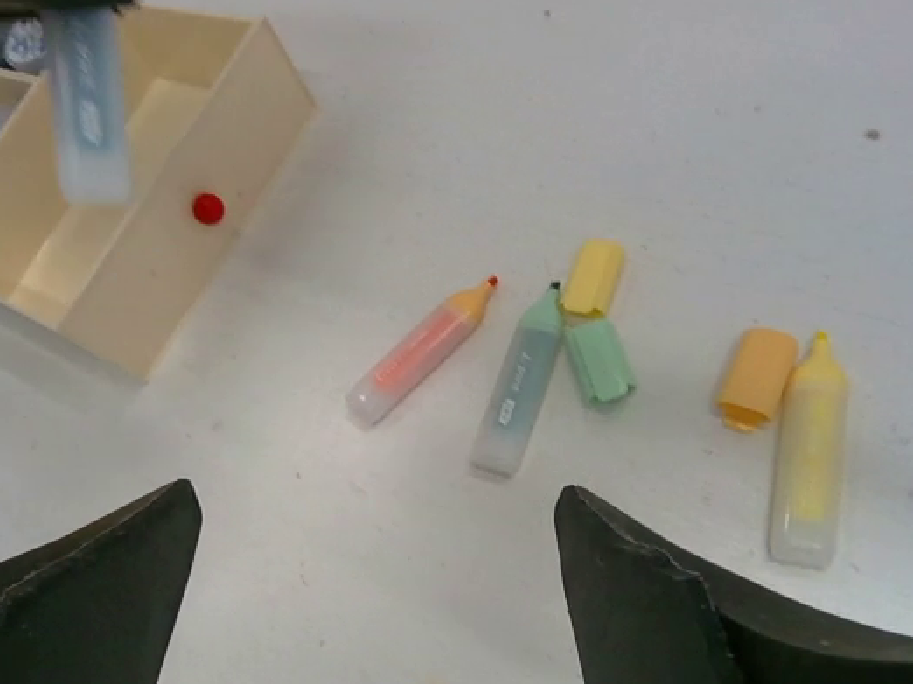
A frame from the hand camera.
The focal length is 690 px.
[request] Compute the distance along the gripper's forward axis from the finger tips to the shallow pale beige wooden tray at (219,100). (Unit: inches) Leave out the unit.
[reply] 12.6
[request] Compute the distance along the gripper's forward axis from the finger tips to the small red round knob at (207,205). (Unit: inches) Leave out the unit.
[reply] 11.1
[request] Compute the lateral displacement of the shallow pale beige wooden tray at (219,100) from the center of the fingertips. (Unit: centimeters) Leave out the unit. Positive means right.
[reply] -10.5
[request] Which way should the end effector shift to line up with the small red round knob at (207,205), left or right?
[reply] left
